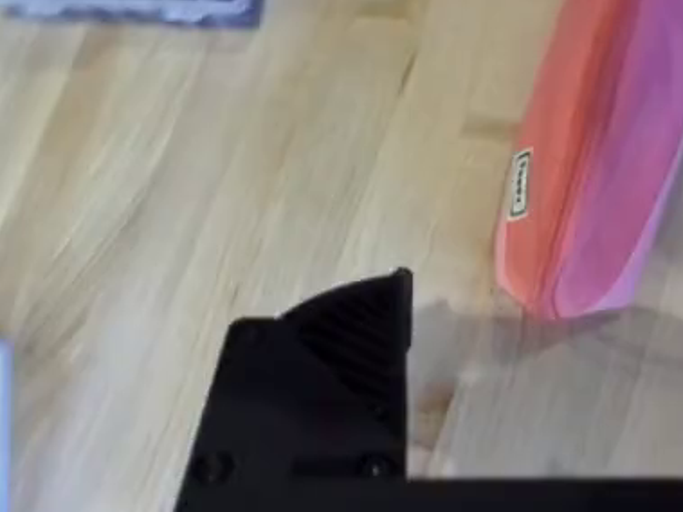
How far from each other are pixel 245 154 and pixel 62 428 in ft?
0.666

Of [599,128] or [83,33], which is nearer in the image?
[599,128]

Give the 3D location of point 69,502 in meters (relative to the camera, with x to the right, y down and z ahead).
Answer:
(-0.161, 0.147, 0.414)

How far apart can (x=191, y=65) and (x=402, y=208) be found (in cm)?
17.8

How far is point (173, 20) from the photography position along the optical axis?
0.461 metres

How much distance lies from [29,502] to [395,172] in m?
0.298

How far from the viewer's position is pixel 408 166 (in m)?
0.400

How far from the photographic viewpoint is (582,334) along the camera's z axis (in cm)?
35.5

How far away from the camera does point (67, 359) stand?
43.3cm

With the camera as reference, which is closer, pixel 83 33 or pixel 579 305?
pixel 579 305

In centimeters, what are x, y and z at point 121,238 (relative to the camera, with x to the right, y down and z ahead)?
(-14.0, -1.1, 44.0)

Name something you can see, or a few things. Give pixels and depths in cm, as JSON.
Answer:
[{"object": "bag", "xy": [608, 121], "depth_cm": 29.5}]

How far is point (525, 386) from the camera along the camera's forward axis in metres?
0.357

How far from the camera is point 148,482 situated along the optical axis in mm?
404

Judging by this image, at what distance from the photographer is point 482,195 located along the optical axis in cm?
38.5

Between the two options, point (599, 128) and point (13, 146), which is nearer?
point (599, 128)

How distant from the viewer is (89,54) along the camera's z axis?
475mm

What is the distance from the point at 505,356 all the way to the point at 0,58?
1.340 ft
